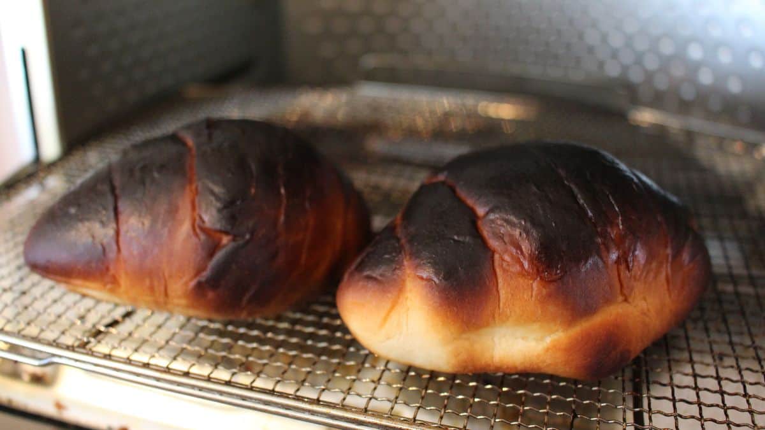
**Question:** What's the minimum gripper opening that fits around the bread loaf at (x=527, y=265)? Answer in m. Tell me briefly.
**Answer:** About 0.063 m across.

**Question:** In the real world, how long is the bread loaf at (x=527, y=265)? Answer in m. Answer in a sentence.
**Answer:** It measures roughly 0.103 m.

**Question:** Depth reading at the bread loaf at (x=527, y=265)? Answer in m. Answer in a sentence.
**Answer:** I'd estimate 0.277 m.

